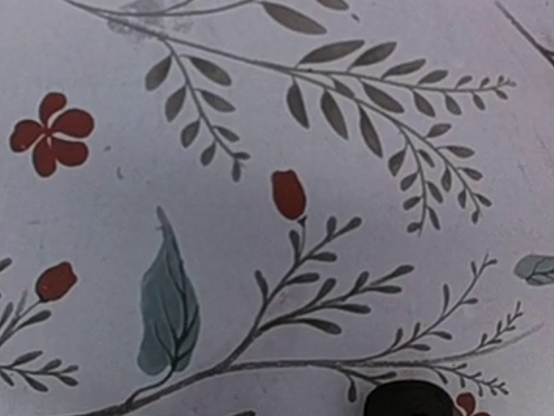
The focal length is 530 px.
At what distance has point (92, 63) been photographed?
9.8 centimetres

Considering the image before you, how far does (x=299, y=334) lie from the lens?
0.333 ft

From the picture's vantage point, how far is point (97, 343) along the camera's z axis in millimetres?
99

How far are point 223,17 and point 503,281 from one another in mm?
79

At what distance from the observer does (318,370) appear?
4.01 inches

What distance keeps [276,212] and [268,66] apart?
2.8cm

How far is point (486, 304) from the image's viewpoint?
0.104 meters

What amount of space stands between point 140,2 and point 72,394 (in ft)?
0.265

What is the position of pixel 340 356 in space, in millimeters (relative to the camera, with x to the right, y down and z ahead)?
(13, 29, 102)

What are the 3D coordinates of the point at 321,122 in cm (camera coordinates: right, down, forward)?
(0.9, -1.6, 10.2)

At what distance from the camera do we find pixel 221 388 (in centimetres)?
10.1

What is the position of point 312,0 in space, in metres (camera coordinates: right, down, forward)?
(0.007, -0.042, 0.101)

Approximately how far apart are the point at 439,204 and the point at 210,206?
0.045 m

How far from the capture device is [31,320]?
98 mm

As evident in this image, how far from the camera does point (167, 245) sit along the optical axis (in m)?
0.100

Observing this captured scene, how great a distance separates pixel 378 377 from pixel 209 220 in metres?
0.047

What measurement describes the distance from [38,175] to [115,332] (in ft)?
0.114

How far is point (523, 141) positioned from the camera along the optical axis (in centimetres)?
10.5
